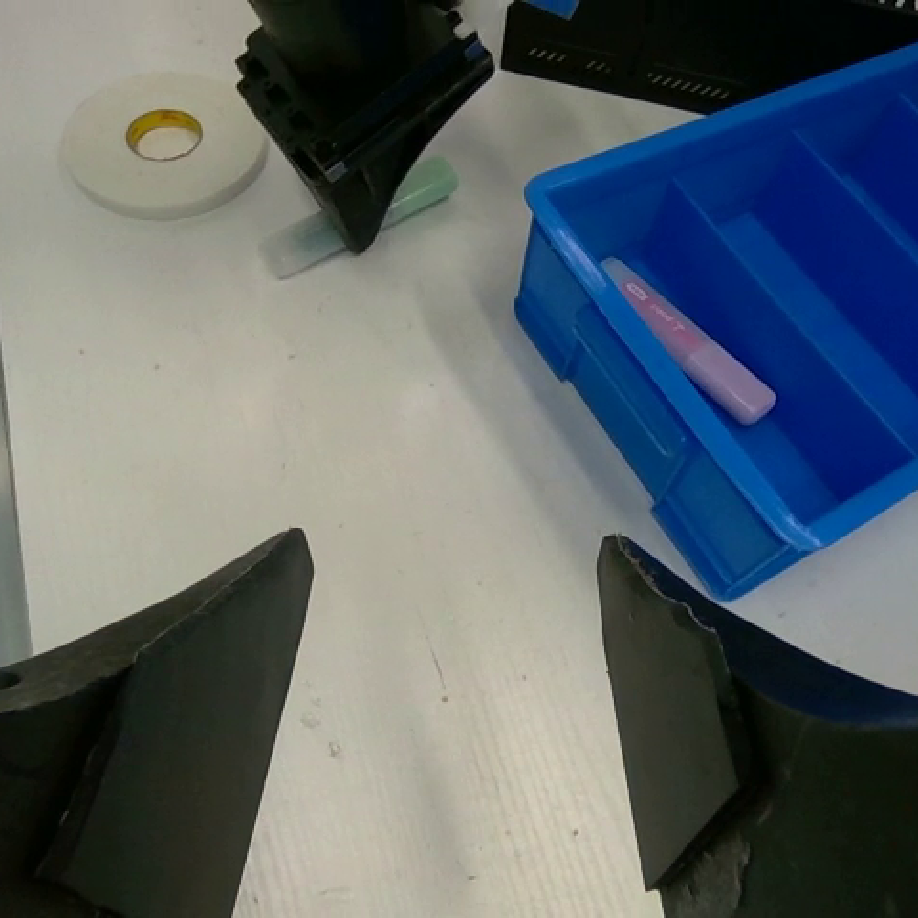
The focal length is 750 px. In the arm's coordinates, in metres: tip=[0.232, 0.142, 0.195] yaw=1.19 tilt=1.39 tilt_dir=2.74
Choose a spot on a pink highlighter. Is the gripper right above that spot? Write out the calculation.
Pink highlighter: pixel (702, 358)
Going straight down, the gripper lands at: (414, 718)
Error right in the picture ≈ 0.132 m
Error up in the picture ≈ 0.170 m
Picture right, in the arm's axes = (cos(yaw), sin(yaw)) = (cos(1.19), sin(1.19)) = (0.372, 0.928)
Picture up, in the arm's axes = (-sin(yaw), cos(yaw)) = (-0.928, 0.372)
Move = error right × picture right + error up × picture up = 0.132 × (0.372, 0.928) + 0.170 × (-0.928, 0.372) = (-0.109, 0.186) m
Target = tip + move = (0.232, 0.142) + (-0.109, 0.186) = (0.123, 0.328) m
Length of the move = √((-0.109)² + 0.186²) = 0.216 m
Lined up (within 0.02 m)? 0.216 ≥ 0.02, so no
